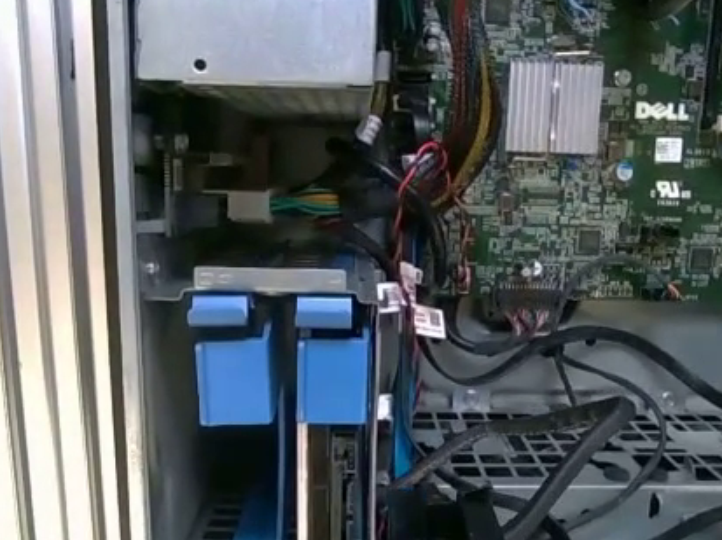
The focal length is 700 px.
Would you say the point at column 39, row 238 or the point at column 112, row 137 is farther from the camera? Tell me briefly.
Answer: The farther one is the point at column 39, row 238.
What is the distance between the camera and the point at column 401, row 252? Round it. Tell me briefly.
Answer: About 11 inches from the camera.
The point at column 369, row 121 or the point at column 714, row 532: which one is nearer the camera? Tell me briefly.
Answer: The point at column 714, row 532 sits closer.
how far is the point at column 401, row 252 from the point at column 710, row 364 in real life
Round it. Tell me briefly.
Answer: My estimate is 8 inches.
